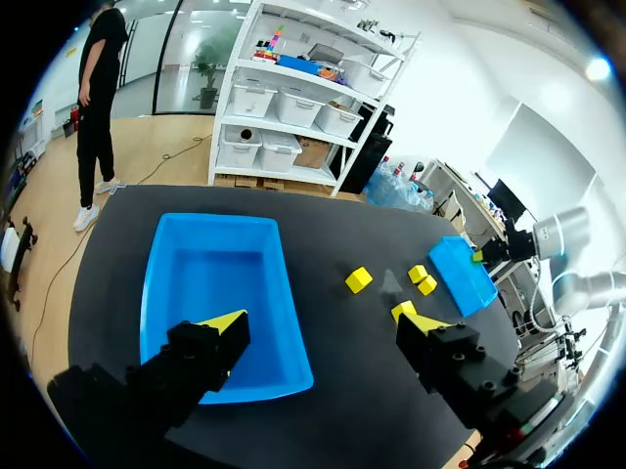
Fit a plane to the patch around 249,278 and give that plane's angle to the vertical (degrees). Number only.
90
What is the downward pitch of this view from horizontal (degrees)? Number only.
43
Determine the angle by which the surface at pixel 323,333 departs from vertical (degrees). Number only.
90
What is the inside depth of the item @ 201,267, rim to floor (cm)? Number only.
6.8
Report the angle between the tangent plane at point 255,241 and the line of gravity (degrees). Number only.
3
